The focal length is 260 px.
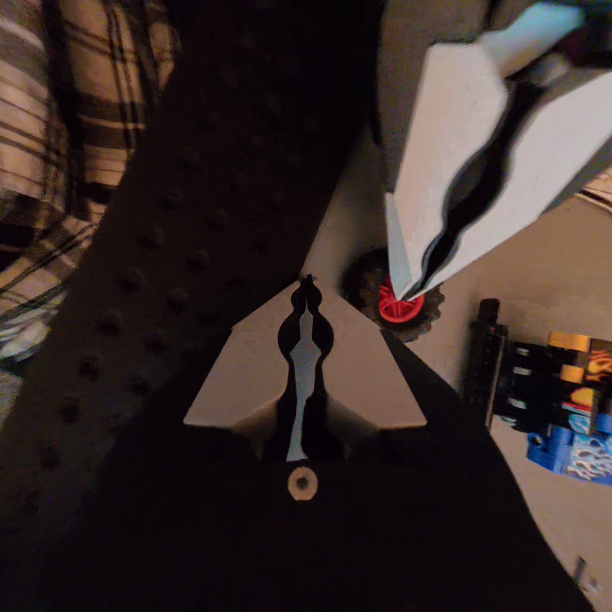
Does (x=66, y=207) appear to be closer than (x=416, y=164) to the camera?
No

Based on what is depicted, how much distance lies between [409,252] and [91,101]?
0.587 ft

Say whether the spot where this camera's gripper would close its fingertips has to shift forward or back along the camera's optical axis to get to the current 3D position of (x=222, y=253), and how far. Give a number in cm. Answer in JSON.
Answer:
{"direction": "back", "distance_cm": 2.4}

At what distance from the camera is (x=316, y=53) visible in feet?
0.45

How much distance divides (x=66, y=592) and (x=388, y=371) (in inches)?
3.01

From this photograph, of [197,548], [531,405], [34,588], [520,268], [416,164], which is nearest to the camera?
[197,548]

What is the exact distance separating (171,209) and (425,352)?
6.77 inches

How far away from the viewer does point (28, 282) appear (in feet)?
0.47

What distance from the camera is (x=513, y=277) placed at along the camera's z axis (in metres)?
0.18

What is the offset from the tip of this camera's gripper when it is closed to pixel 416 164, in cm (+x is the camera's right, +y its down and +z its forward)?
(3.7, -3.4, -6.4)

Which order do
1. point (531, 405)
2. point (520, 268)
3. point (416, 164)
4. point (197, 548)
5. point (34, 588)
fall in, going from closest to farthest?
point (197, 548) < point (416, 164) < point (34, 588) < point (531, 405) < point (520, 268)

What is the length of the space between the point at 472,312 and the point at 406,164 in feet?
0.44

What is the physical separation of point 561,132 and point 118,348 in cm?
18.6

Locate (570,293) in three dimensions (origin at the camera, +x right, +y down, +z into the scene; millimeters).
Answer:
(201, -9, 195)

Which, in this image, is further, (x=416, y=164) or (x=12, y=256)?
(x=12, y=256)

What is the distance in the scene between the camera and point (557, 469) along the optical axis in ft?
0.43

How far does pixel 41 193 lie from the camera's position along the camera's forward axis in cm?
11.4

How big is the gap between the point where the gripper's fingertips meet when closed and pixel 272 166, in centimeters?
6.3

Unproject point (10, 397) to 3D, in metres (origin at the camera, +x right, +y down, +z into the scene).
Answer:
(-0.244, 0.075, 0.212)

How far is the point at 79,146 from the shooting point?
0.439ft

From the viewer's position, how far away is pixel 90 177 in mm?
139

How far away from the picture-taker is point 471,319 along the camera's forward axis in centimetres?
18.0

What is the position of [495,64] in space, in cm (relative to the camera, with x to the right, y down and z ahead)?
(6.4, -8.1, 8.6)

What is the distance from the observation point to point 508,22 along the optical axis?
65mm

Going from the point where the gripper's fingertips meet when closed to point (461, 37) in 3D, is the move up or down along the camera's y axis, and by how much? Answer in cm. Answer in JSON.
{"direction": "up", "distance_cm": 5.6}

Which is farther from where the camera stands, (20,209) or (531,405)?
(531,405)

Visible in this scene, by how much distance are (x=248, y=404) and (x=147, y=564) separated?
3.3cm
